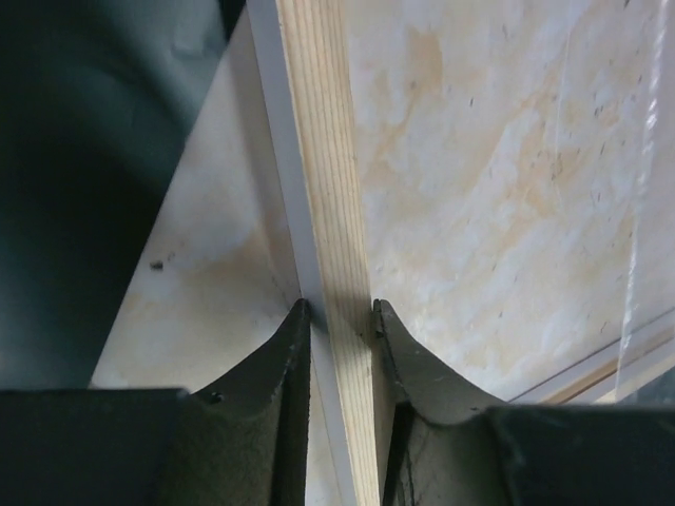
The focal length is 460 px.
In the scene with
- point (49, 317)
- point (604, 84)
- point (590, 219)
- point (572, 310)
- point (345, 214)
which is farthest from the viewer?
point (572, 310)

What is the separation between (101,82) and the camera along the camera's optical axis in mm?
98

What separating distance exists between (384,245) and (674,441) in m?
0.126

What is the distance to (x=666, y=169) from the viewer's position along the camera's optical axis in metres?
0.216

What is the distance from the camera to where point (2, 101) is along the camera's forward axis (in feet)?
0.301

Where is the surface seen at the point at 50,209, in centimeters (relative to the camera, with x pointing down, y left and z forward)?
(-1.0, 6.5, 10.4)

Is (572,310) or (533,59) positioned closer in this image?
(533,59)

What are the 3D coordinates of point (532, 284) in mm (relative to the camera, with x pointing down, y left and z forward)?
(14, -88, 205)

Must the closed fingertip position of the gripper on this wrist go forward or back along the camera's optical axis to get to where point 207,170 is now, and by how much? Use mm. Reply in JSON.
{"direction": "back", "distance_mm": 30}

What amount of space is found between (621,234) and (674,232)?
51 mm

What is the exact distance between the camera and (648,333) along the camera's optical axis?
0.938ft

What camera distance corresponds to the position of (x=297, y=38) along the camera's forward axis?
11.0 cm

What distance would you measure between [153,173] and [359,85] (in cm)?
6.0

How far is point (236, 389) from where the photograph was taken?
3.06 inches

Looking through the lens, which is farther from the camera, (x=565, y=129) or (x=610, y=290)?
(x=610, y=290)

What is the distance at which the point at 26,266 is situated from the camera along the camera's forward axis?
0.106 m

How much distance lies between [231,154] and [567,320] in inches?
7.73

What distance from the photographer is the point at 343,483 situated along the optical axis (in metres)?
0.201

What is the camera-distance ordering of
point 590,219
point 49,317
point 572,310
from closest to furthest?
point 49,317 < point 590,219 < point 572,310

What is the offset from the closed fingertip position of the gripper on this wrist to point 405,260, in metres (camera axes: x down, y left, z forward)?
(-0.017, -0.022, 0.015)

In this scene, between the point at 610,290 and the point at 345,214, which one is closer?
the point at 345,214

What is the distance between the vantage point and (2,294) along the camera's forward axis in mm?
107

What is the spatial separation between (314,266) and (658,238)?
20.7 centimetres

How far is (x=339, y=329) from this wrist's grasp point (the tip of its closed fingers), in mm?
8

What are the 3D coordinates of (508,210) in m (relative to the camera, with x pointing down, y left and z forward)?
(-0.017, -0.067, 0.178)

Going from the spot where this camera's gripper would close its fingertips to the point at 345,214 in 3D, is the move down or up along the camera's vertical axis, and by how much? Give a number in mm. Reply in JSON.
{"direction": "up", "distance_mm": 31}

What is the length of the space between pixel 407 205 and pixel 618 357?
215 mm
